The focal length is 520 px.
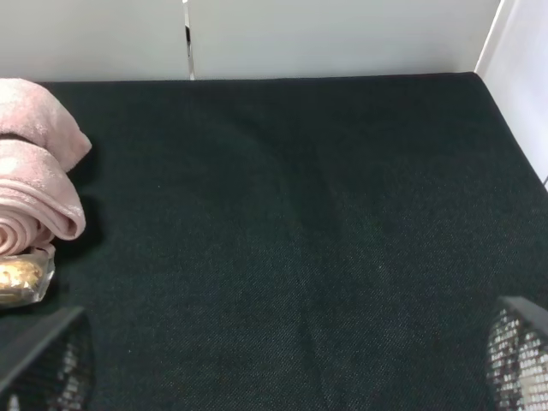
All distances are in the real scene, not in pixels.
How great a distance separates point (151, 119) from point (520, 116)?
443mm

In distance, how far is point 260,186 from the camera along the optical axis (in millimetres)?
534

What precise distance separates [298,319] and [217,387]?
8.5 cm

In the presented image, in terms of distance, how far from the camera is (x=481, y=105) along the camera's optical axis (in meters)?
0.655

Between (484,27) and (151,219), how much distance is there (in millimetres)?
507

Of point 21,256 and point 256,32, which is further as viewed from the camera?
point 256,32

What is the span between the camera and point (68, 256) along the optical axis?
0.460 metres

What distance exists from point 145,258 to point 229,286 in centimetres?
8.1

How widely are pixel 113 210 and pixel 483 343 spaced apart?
0.348m

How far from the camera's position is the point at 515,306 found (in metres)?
0.104

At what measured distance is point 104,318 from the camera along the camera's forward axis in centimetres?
42.1

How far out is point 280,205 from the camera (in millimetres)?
518

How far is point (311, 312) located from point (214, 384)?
98 millimetres

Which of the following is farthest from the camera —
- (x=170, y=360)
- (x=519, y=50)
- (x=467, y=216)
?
(x=519, y=50)

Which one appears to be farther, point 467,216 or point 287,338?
point 467,216

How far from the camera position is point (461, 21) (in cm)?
68.6

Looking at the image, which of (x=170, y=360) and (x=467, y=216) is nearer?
(x=170, y=360)

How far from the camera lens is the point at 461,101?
25.98 inches

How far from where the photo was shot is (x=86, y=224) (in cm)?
48.5

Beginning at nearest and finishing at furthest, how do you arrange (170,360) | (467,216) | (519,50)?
(170,360)
(467,216)
(519,50)

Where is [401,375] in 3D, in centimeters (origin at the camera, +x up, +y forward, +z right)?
(-13.0, 40.3, 9.7)

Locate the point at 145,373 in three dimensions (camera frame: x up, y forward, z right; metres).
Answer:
(-0.125, 0.391, -0.097)

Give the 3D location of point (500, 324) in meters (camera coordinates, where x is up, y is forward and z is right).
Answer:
(-0.025, 0.109, 0.047)
